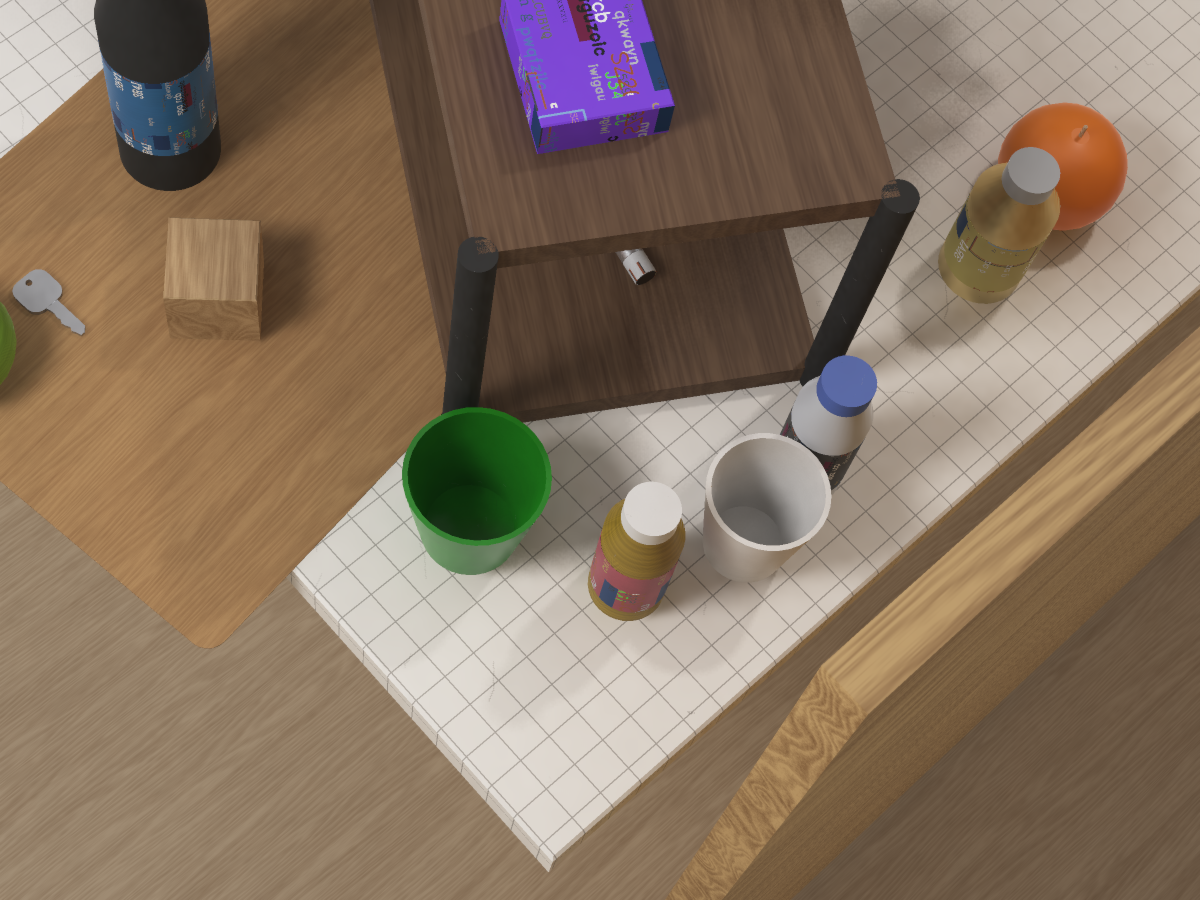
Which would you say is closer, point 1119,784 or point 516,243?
point 516,243

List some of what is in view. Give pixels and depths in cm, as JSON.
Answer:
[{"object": "key", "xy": [45, 299], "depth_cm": 122.5}, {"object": "bottle", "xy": [834, 414], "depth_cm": 113.3}]

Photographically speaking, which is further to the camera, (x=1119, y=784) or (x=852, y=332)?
(x=1119, y=784)

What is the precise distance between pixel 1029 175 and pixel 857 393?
0.588 ft

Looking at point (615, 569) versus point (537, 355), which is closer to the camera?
point (615, 569)

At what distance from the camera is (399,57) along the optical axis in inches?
51.11

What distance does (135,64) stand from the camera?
1.144 metres

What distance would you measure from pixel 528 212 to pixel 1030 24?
0.488 meters

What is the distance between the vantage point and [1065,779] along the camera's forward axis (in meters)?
2.065

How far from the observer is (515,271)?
1.249 m

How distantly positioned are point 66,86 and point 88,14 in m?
0.053

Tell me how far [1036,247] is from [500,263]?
0.361 metres

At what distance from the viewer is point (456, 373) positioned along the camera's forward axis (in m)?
1.131

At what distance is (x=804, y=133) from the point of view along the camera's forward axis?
1076 mm

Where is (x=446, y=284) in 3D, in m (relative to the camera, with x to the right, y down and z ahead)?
(-0.089, -0.096, 1.241)

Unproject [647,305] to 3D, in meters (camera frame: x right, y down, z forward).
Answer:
(0.028, -0.084, 1.250)

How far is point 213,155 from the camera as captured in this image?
4.138 feet

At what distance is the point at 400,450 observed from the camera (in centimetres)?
121.6
